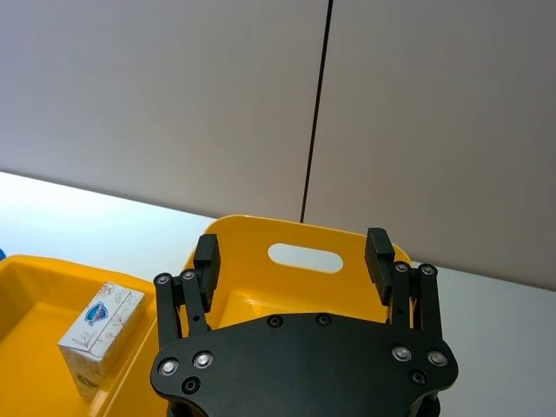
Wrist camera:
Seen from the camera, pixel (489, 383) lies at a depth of 346 mm.
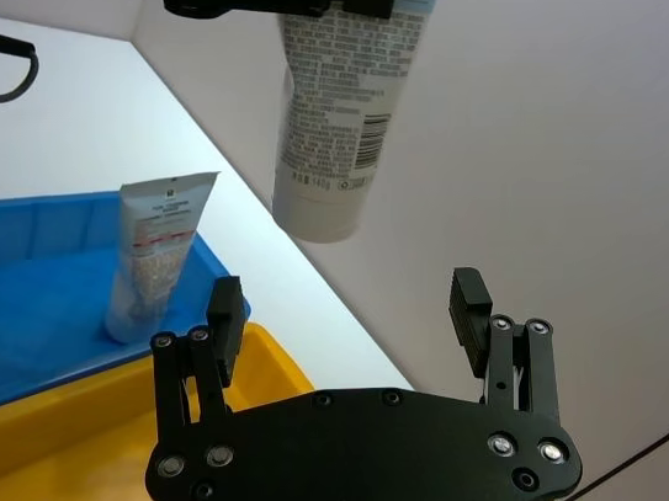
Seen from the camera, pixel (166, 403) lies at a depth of 138 mm.
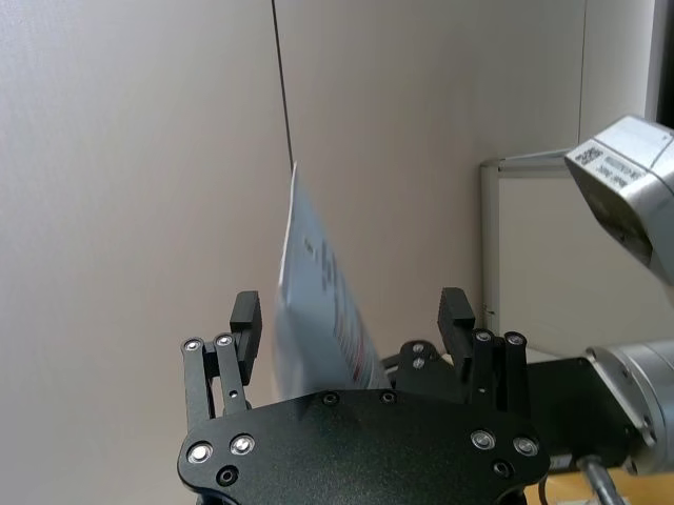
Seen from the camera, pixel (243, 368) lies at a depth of 149 mm.
